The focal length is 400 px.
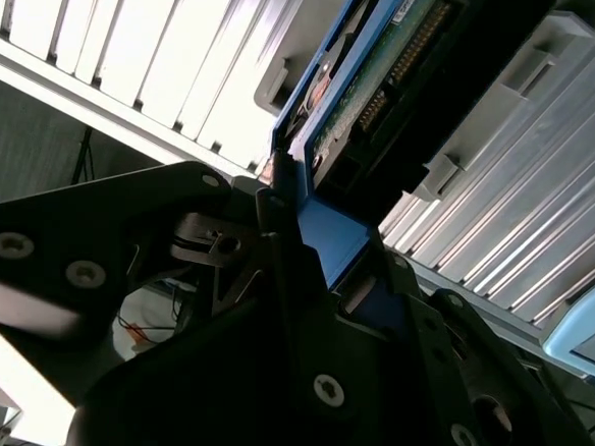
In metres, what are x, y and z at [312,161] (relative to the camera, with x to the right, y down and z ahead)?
(0.005, -0.022, 0.146)

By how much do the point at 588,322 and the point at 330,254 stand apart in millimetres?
449

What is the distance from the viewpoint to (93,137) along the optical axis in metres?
1.138

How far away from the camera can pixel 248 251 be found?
4.33 inches

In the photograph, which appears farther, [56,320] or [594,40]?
[594,40]

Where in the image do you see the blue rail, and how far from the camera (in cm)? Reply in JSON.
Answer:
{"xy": [341, 249], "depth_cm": 13.3}

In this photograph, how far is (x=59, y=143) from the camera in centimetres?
114.6

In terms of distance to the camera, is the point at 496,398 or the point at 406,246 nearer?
the point at 496,398

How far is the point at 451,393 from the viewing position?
77 millimetres

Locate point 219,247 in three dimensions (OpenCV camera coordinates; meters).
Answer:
(-0.021, 0.007, 0.108)

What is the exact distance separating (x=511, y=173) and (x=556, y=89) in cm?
8.3

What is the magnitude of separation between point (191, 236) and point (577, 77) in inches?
15.39

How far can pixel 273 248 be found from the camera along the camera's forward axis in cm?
9.2

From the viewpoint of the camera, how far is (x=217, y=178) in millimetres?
112

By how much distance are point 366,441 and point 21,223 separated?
7.1 centimetres

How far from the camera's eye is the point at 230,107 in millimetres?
364

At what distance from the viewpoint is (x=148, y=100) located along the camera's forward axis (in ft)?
1.182
